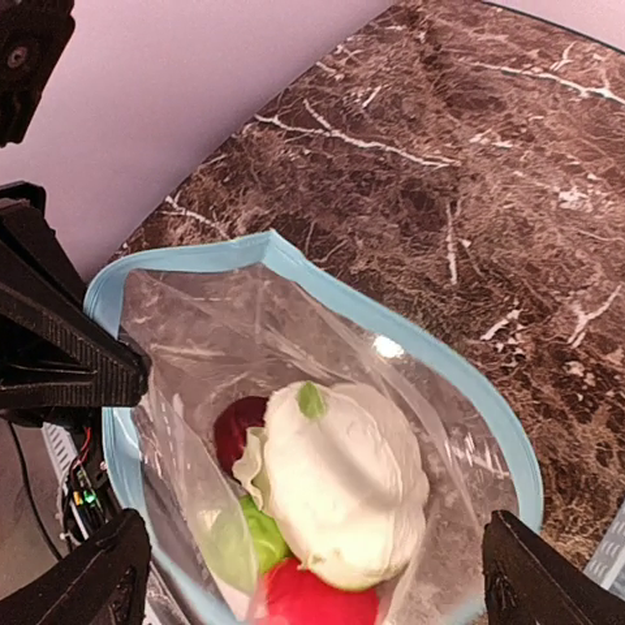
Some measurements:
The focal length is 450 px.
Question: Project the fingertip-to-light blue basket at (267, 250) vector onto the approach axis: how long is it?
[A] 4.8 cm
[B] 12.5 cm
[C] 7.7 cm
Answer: C

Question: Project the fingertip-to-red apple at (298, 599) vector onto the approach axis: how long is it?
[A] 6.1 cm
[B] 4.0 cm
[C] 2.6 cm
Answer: A

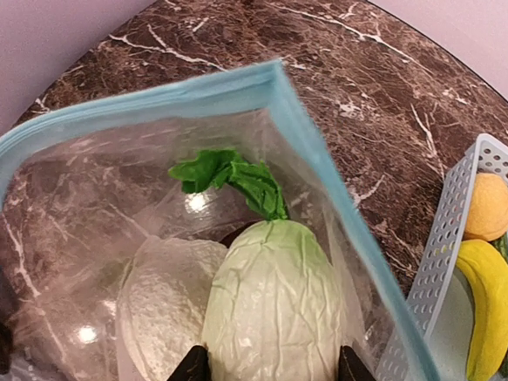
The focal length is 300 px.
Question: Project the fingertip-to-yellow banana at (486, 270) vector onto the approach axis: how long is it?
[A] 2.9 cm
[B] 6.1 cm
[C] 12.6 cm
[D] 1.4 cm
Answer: C

